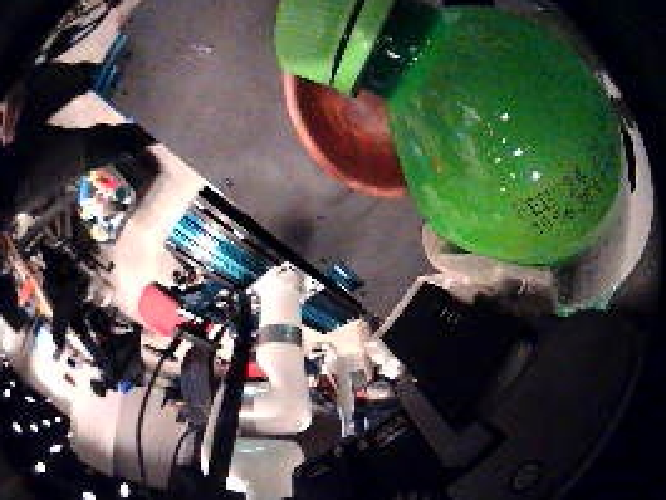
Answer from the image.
viewer distance to pixel (x=194, y=232): 361 mm
3D dist pixel (x=393, y=262) to pixel (x=292, y=307): 241 mm
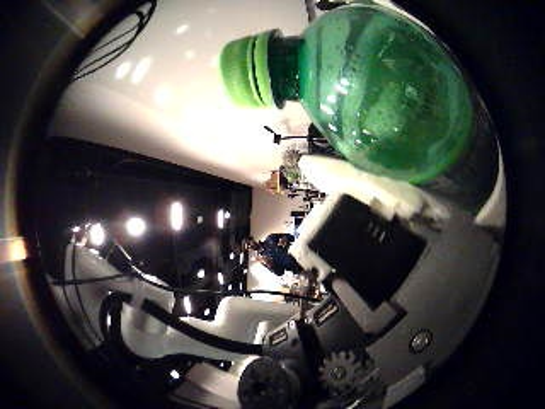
viewer distance to pixel (x=252, y=132): 1337 mm
3D dist pixel (x=184, y=212) to pixel (x=290, y=130): 3634 mm
